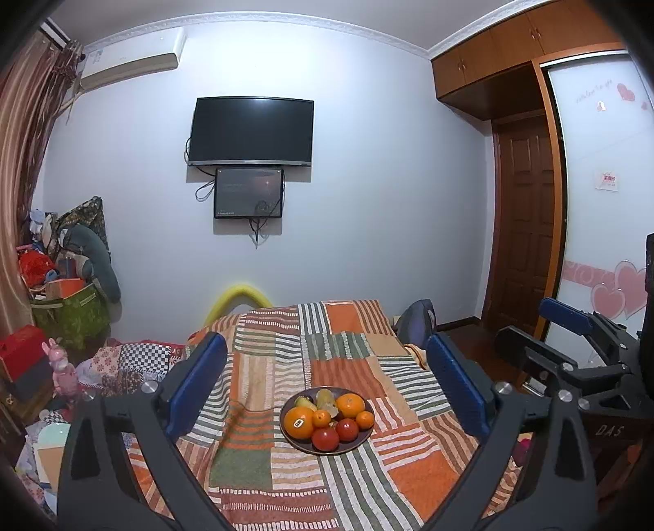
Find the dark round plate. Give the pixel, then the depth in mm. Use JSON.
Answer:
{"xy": [351, 445], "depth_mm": 373}

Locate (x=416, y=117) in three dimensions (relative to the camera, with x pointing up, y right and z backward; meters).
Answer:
(1.116, 0.681, -1.608)

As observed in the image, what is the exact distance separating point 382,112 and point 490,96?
917mm

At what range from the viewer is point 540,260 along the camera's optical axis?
57.95 inches

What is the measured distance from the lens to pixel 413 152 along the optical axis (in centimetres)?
165.2

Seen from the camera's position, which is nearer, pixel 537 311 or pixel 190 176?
pixel 190 176

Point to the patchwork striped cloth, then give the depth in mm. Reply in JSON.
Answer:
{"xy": [262, 462], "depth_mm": 329}

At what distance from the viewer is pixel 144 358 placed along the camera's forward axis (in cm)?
71.9

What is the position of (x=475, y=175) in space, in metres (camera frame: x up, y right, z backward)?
(0.796, 1.333, -1.880)

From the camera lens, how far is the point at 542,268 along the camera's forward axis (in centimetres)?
145.2

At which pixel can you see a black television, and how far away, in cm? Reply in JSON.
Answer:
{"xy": [251, 131], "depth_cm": 125.2}

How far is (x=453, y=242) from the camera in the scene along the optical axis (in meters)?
1.92

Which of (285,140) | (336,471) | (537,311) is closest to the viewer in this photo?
(336,471)

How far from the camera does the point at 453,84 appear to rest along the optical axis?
1387mm

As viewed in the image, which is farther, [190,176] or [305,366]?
[190,176]

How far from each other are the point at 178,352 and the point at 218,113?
4.158ft

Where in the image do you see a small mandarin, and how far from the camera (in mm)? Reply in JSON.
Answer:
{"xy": [322, 417], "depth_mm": 380}

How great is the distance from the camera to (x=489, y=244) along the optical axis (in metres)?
2.00

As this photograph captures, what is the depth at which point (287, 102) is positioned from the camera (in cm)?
127.6

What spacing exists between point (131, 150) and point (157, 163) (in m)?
0.23

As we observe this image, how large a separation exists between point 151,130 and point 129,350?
1.26 m
